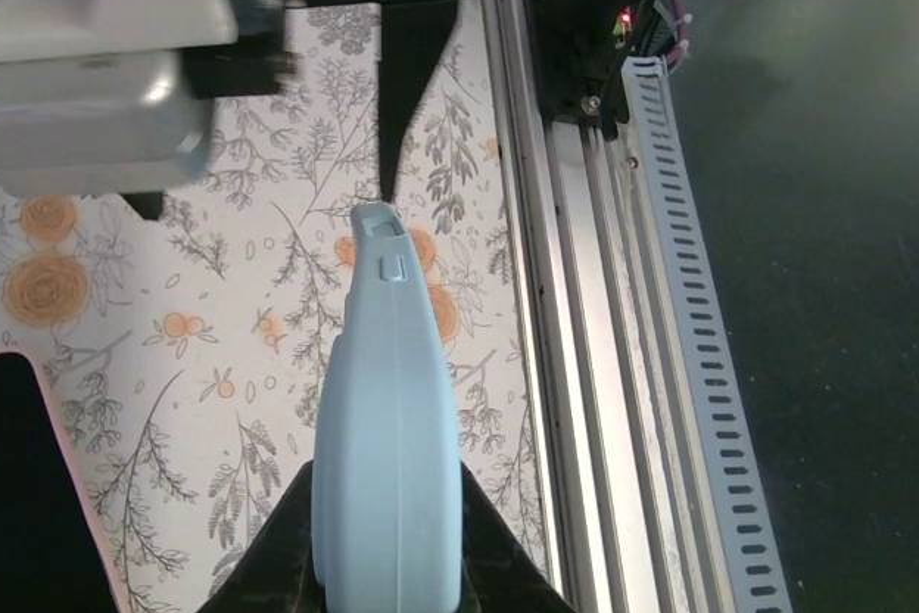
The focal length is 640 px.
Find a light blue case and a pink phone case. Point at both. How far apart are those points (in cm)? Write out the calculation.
Light blue case: at (388, 492), depth ≈ 6.6 cm
Pink phone case: at (6, 349), depth ≈ 29.5 cm
Gap in the image plane ≈ 17.2 cm
Depth gap = 29.5 − 6.6 = 22.9 cm
Distance = √(gap in the image plane² + depth gap²) = √(17.2² + 22.9²) = 28.6 cm
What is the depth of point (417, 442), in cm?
6.9
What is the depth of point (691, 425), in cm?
39.2
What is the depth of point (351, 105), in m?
0.413
